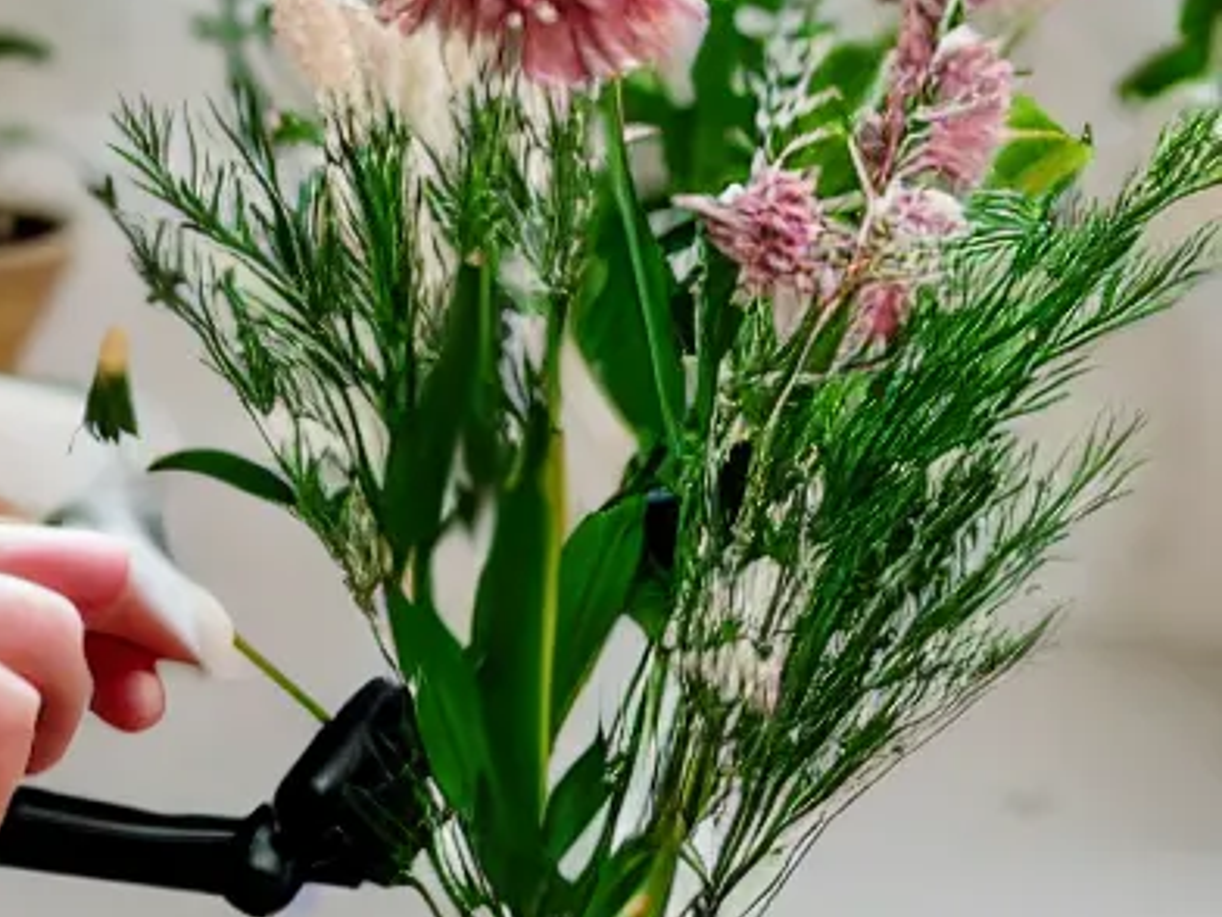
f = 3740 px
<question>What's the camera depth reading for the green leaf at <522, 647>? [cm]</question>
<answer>Somewhere near 81.5cm.</answer>
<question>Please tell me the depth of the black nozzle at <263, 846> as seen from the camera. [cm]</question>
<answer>Roughly 92.1cm.</answer>
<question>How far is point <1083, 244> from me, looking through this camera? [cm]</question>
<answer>Depth: 79.8cm.</answer>
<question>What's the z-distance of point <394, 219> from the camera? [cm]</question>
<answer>It's roughly 79.1cm from the lens.</answer>
